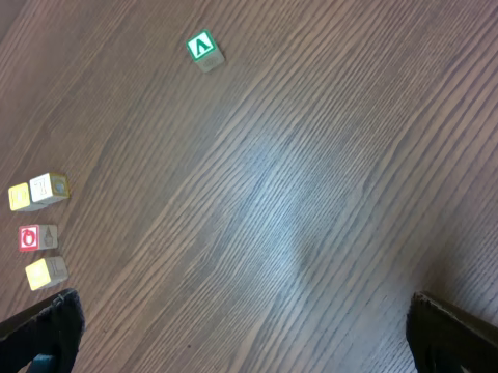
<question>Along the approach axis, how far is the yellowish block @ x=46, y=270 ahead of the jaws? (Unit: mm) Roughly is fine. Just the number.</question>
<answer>245</answer>
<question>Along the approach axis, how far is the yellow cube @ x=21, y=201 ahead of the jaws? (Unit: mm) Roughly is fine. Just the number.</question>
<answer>298</answer>
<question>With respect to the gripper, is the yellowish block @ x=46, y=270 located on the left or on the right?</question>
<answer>left</answer>
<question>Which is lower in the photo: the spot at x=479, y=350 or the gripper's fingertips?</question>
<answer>the spot at x=479, y=350</answer>
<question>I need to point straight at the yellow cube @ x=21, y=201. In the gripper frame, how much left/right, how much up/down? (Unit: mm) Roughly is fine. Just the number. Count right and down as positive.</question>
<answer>(-280, 122)</answer>
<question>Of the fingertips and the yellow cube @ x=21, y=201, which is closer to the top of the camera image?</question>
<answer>the yellow cube @ x=21, y=201</answer>
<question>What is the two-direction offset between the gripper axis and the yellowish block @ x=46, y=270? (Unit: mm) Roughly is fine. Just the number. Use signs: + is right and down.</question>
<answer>(-236, 187)</answer>
